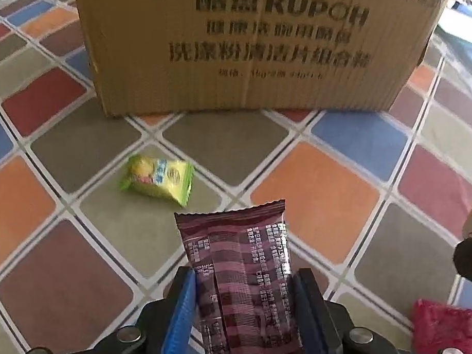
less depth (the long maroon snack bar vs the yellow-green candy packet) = The long maroon snack bar.
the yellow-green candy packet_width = 22 millimeters.
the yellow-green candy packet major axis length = 39 millimeters.
